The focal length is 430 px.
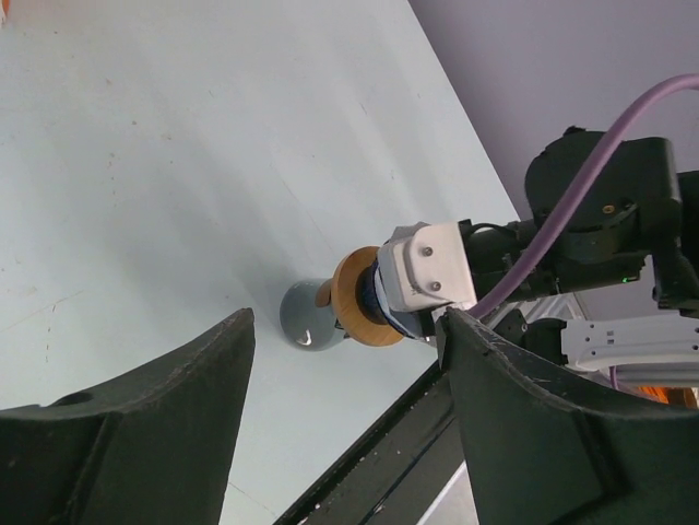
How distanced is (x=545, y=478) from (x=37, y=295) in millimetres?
450

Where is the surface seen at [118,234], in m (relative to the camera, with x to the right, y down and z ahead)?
(-0.241, -0.032, 0.435)

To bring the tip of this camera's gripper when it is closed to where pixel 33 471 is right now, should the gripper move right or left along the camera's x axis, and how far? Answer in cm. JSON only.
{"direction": "left", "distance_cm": 3.7}

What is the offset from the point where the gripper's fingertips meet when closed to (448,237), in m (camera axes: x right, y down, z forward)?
(0.057, -0.034, 0.100)

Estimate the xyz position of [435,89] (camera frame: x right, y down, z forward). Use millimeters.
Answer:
(151, -326, 785)

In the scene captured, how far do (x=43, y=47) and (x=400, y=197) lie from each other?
47.4cm

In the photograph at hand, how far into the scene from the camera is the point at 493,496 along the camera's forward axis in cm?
10.0

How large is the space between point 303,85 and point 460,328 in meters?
0.568

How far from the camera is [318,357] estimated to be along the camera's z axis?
532 mm

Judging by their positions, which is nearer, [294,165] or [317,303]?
[317,303]

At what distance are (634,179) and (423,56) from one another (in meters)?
0.676

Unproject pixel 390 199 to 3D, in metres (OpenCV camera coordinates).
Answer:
(0.057, -0.102, 0.660)

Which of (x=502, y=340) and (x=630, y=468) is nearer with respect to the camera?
(x=630, y=468)

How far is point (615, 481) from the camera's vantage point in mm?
58

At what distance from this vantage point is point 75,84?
17.47 inches

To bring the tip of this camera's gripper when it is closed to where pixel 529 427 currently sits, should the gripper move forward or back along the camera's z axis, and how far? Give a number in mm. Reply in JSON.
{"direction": "back", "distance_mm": 71}

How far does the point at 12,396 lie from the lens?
1.186 ft

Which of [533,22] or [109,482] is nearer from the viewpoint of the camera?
[109,482]

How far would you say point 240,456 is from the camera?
0.455m

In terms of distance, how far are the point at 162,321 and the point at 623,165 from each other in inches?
16.47

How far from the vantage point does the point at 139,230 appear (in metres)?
0.447

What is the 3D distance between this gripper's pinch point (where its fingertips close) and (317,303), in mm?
317

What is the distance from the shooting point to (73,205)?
1.374ft

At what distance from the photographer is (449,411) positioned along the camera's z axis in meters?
0.629

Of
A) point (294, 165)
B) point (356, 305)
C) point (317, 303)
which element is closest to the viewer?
point (356, 305)

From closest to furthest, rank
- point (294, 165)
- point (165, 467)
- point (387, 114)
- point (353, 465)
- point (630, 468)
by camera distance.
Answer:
1. point (630, 468)
2. point (165, 467)
3. point (353, 465)
4. point (294, 165)
5. point (387, 114)

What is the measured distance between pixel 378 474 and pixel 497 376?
50.4cm
